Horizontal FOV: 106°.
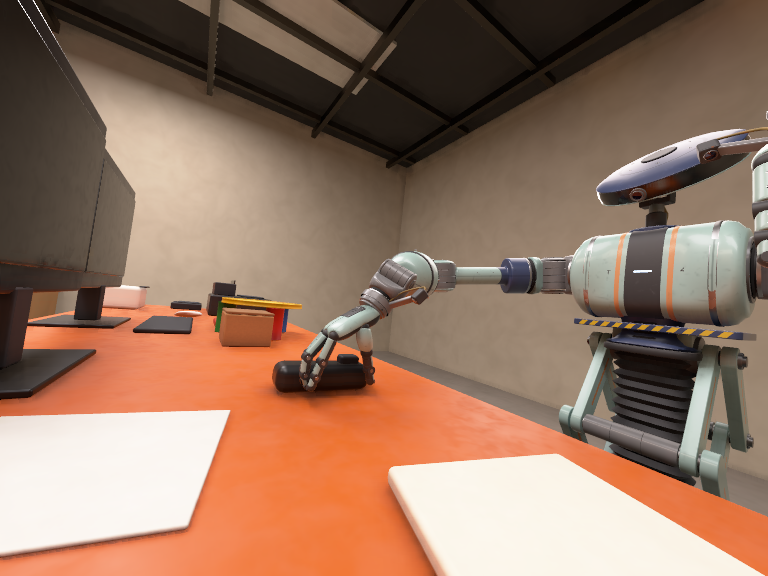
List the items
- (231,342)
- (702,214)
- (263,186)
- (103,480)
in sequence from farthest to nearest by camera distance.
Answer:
1. (263,186)
2. (702,214)
3. (231,342)
4. (103,480)

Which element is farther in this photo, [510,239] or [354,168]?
[354,168]

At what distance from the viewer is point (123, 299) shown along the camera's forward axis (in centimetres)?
162.4

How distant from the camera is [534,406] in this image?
3.50m

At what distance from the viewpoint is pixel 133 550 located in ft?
0.61

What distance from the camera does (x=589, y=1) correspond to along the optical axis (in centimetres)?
293.8

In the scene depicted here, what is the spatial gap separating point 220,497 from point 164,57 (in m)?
6.16

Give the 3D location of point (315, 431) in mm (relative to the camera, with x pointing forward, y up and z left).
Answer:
(379, -188, 90)

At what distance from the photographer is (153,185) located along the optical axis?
4307 millimetres

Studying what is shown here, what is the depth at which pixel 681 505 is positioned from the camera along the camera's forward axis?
29.8 centimetres

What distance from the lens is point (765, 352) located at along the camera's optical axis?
2.29m

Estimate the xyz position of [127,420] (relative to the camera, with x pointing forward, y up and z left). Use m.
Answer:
(0.349, -0.159, 0.309)

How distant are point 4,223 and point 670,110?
4602 millimetres

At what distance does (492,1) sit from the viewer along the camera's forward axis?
9.943ft

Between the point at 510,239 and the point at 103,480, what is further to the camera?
the point at 510,239

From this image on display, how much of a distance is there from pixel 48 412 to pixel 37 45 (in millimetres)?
509

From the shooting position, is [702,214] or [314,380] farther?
[702,214]

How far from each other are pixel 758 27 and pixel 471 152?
3.15 metres

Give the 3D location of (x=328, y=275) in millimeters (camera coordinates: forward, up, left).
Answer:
(5803, 250, 1111)

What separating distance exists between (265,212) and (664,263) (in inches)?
214.03

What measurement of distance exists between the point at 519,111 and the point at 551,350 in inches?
140.81

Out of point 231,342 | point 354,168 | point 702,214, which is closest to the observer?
point 231,342

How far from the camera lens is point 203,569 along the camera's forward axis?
17.9cm
